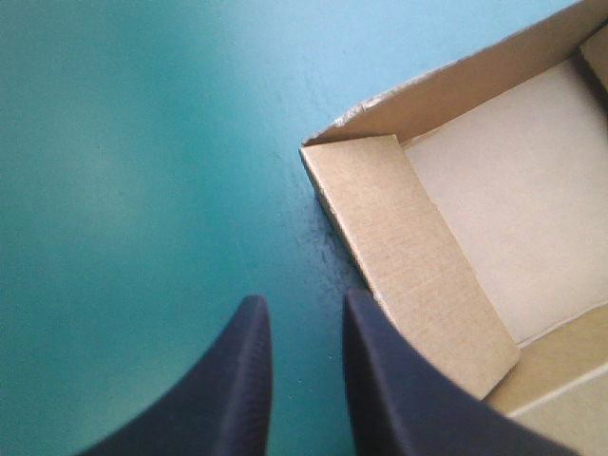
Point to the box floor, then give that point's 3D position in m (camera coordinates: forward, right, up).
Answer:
(513, 199), at (0.370, 0.166, 0.004)

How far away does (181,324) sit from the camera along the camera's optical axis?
382 millimetres

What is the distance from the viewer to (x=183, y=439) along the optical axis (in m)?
0.062

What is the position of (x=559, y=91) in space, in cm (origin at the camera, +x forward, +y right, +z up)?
(38.2, 20.8, 9.1)

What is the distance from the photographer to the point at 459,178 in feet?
1.240

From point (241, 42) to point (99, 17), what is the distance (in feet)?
0.472

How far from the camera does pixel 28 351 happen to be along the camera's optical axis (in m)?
0.392

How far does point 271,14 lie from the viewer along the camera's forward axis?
16.90 inches

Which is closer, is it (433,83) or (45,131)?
(433,83)

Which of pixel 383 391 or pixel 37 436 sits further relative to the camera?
pixel 37 436

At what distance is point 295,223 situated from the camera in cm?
38.8

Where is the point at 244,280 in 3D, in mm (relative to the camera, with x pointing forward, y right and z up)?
(383, -46, -62)

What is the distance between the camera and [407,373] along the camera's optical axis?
0.260 ft

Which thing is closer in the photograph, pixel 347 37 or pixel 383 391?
pixel 383 391

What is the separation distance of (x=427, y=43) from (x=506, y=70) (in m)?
0.090

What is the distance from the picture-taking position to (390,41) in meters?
0.409

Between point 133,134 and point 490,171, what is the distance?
0.307 m

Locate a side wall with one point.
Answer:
[408, 257]

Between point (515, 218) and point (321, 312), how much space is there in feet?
0.548

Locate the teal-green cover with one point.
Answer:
(143, 190)
